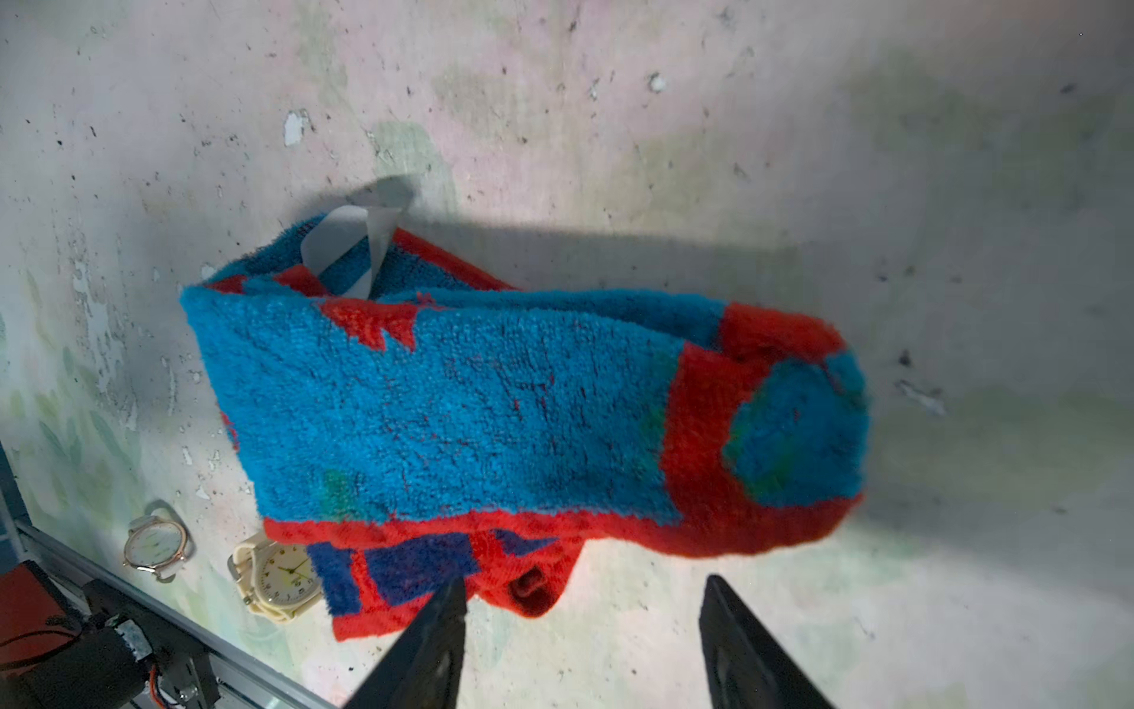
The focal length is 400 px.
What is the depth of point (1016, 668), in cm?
10.1
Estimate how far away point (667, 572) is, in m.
0.136
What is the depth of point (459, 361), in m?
0.102
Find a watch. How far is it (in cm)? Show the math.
Location: (269, 567)
Edges: (256, 535), (294, 618)
Size in pixels = sqrt((294 - 256)^2 + (618 - 535)^2) = 91 px
Actual size ≈ 4.5 cm
Depth = focal length * actual size / size in pixels = 400 * 4.5 / 91 = 19.8 cm
